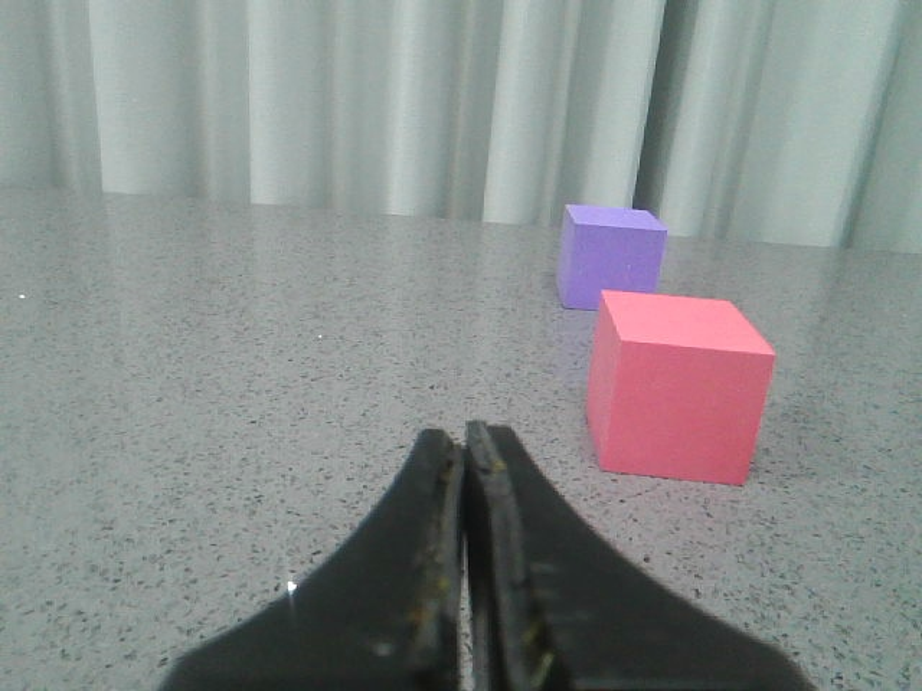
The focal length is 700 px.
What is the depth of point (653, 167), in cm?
71.2
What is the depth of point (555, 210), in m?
0.719
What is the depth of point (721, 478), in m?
0.293
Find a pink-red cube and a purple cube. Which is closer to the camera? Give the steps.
Pink-red cube: at (680, 367), depth ~ 27.7 cm
Purple cube: at (612, 248), depth ~ 46.8 cm
Compare the depths: 27.7 < 46.8
Closer: pink-red cube
